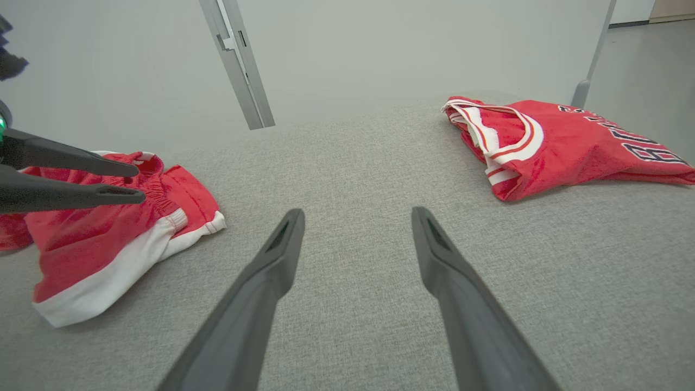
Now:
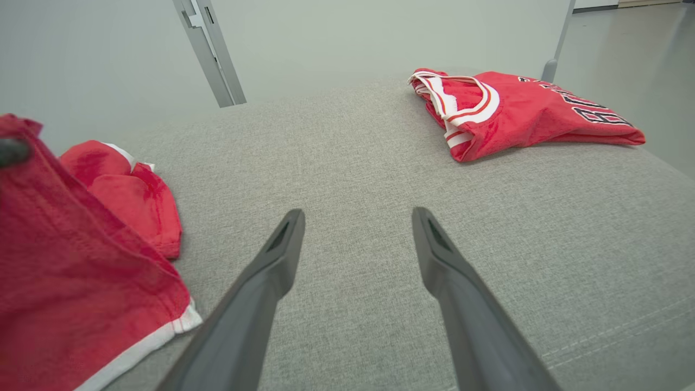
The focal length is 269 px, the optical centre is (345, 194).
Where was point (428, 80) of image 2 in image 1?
[464, 110]
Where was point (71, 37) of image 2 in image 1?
[112, 58]
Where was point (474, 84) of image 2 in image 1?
[514, 116]
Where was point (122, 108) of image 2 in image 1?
[156, 125]
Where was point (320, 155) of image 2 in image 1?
[353, 187]
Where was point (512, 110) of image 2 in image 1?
[558, 146]
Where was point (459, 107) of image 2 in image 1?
[501, 142]
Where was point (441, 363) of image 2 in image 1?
out of view
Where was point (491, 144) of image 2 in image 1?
[538, 183]
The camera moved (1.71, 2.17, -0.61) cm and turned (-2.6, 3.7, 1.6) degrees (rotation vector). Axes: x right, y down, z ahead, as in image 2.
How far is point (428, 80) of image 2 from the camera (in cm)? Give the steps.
In image 1: (464, 110)
Lens distortion: small
Corrected for the turn = (464, 110) rotated by (2.6, -3.7, -1.6) degrees = (443, 96)
Parallax in y = 96 - 80 = 16 px
Pixels from centre = 96 - 194 = -98 px
Depth = (focal length · move down - pixels from centre · move ahead) / parallax = (269 · 2.17 - (-98) · (-0.61)) / 16 = (583.73 - 59.78) / 16 = 523.95 / 16 = 32.7 cm
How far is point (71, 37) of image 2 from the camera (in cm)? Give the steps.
In image 1: (112, 58)
Lens distortion: too large to triangulate
Depth ≈ 58.7 cm
